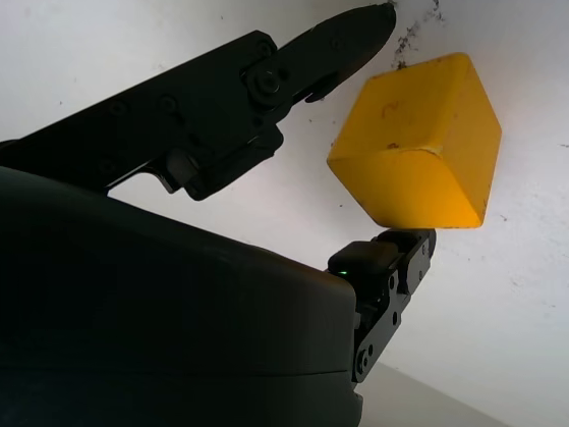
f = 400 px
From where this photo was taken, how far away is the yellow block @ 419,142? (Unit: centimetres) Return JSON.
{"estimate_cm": 12.8}

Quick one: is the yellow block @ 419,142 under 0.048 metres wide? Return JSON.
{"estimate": false}

